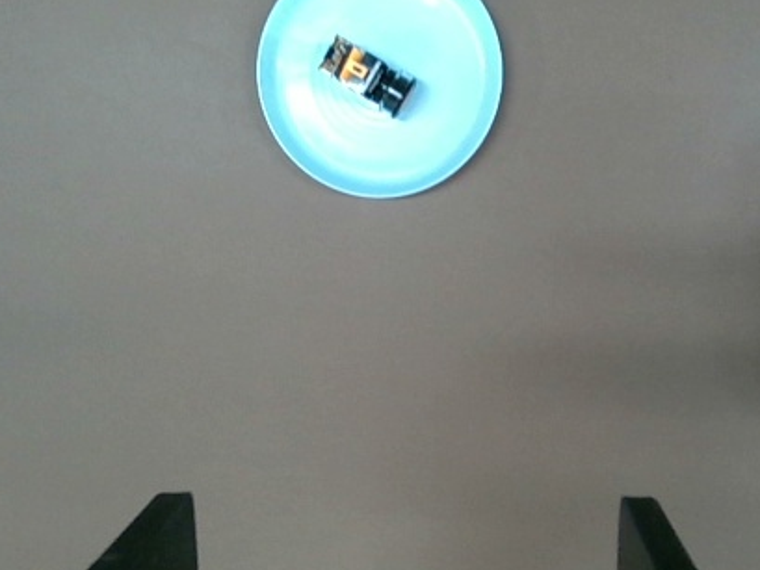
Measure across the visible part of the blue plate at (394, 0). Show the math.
Physical size: about 18.5 cm
Edges: (257, 72), (500, 72)
Size in the image = 500 - 257 = 243 px
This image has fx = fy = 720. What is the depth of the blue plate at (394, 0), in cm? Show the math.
Distance from the camera = focal length * physical size / size in the image = 720 * 18.5 / 243 = 54.8 cm
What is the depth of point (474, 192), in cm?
56.9
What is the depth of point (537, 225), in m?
0.571
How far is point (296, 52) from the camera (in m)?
0.551
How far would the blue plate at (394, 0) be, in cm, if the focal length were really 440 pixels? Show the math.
Distance from the camera = focal length * physical size / size in the image = 440 * 18.5 / 243 = 33.5 cm
